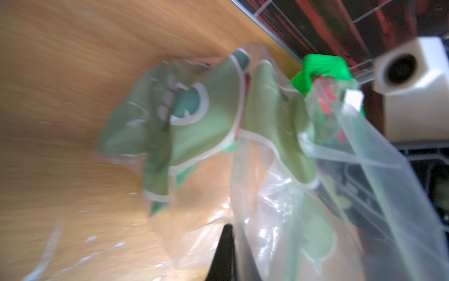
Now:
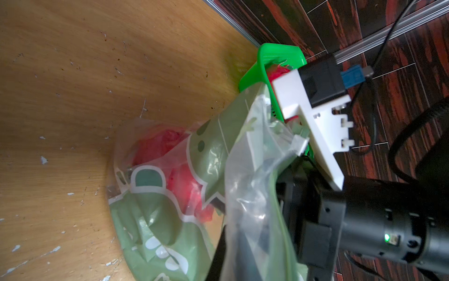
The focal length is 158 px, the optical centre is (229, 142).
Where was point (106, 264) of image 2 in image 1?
[156, 266]
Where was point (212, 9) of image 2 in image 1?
[254, 24]
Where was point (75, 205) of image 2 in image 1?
[136, 204]
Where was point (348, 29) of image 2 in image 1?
[400, 37]
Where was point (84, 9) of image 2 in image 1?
[153, 29]
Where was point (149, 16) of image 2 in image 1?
[202, 33]
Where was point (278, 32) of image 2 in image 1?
[319, 43]
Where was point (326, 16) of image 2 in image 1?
[374, 24]
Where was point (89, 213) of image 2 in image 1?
[146, 213]
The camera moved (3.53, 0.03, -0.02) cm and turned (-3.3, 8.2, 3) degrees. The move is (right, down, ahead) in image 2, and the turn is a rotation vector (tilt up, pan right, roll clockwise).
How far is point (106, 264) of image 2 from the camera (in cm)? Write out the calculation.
Match in image 1: (156, 266)
Lens distortion: small, but non-square pixels can throw off triangulation
Estimated depth ≈ 17.2 cm
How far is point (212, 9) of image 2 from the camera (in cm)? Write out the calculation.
Match in image 1: (254, 24)
Lens distortion: small, but non-square pixels can throw off triangulation
Estimated depth ≈ 39.5 cm
